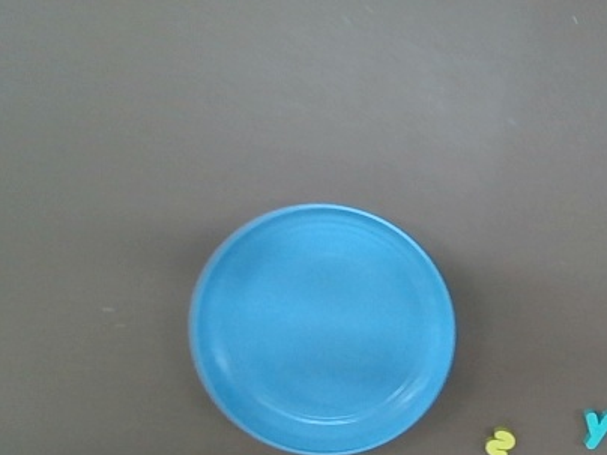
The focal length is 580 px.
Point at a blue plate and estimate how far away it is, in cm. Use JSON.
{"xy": [320, 313], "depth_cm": 45.4}
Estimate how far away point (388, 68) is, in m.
0.43
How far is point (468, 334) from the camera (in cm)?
46.4
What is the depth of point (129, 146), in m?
0.43
